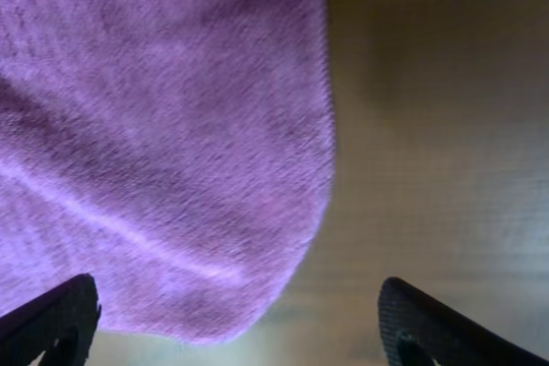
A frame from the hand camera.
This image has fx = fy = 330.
Prompt: Would the gripper have to move left or right to meet the purple cloth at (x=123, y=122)?
Response: left

Prompt: Need the vertical delta between the gripper's pointing axis and the purple cloth in gripper coordinates. (in millimetres) A rough figure will do. Spell it out.
Response: up: thirty-six millimetres

Prompt: The purple cloth: still ahead of the fingertips after they advance 26 millimetres in the direction they face?
Response: yes

